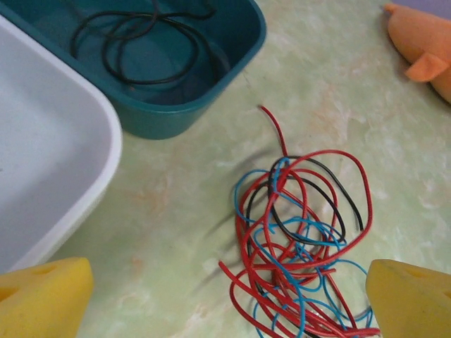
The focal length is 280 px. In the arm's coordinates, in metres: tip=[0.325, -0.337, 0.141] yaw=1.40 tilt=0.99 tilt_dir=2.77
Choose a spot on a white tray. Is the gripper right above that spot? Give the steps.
White tray: at (61, 135)
Spot straight below the gripper: (178, 279)
Offset right in the image ≈ -0.099 m
Offset up in the image ≈ 0.098 m
Image right, in the arm's axes = (cos(yaw), sin(yaw)) = (cos(1.40), sin(1.40)) = (0.170, 0.985)
Image up, in the arm's axes = (-sin(yaw), cos(yaw)) = (-0.985, 0.170)
Move = offset right × image right + offset up × image up = -0.099 × (0.170, 0.985) + 0.098 × (-0.985, 0.170) = (-0.113, -0.081) m
Target = tip + move = (0.325, -0.337) + (-0.113, -0.081) = (0.212, -0.418) m
Distance to move = √((-0.113)² + (-0.081)²) = 0.139 m
Lined up (within 0.02 m)? 0.139 ≥ 0.02, so no
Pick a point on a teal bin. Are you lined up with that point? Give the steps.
Teal bin: at (157, 112)
Spot straight below the gripper: (178, 279)
Offset right in the image ≈ -0.031 m
Offset up in the image ≈ 0.093 m
Image right, in the arm's axes = (cos(yaw), sin(yaw)) = (cos(1.40), sin(1.40)) = (0.170, 0.985)
Image up, in the arm's axes = (-sin(yaw), cos(yaw)) = (-0.985, 0.170)
Move = offset right × image right + offset up × image up = -0.031 × (0.170, 0.985) + 0.093 × (-0.985, 0.170) = (-0.097, -0.015) m
Target = tip + move = (0.325, -0.337) + (-0.097, -0.015) = (0.228, -0.352) m
Distance to move = √((-0.097)² + (-0.015)²) = 0.098 m
Lined up (within 0.02 m)? 0.098 ≥ 0.02, so no
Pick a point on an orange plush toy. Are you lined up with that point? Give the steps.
Orange plush toy: at (420, 34)
Spot straight below the gripper: (178, 279)
Offset right in the image ≈ 0.287 m
Offset up in the image ≈ 0.310 m
Image right, in the arm's axes = (cos(yaw), sin(yaw)) = (cos(1.40), sin(1.40)) = (0.170, 0.985)
Image up, in the arm's axes = (-sin(yaw), cos(yaw)) = (-0.985, 0.170)
Move = offset right × image right + offset up × image up = 0.287 × (0.170, 0.985) + 0.310 × (-0.985, 0.170) = (-0.257, 0.335) m
Target = tip + move = (0.325, -0.337) + (-0.257, 0.335) = (0.068, -0.002) m
Distance to move = √((-0.257)² + 0.335²) = 0.422 m
Lined up (within 0.02 m)? 0.422 ≥ 0.02, so no
